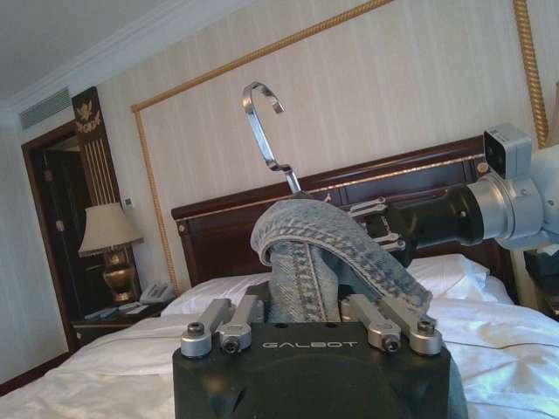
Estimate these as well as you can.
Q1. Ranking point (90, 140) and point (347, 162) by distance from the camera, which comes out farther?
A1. Point (90, 140)

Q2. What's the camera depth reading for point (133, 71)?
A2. 2.5 meters

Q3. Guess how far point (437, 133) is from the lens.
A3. 1.7 meters

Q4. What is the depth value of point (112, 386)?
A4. 1.2 meters

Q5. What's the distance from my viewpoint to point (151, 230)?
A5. 2.6 meters

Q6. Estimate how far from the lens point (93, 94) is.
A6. 2.7 meters

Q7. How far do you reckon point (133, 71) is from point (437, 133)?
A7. 2.1 meters

